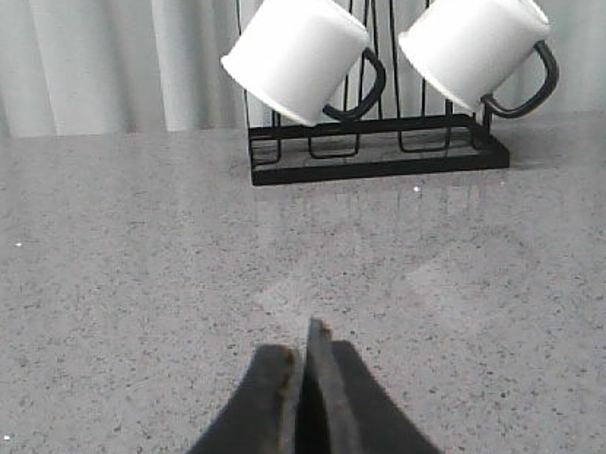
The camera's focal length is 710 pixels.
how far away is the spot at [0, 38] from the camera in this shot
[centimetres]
74.5 centimetres.
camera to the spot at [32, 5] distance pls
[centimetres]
72.1 centimetres.
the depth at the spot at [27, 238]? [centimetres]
53.4 centimetres.
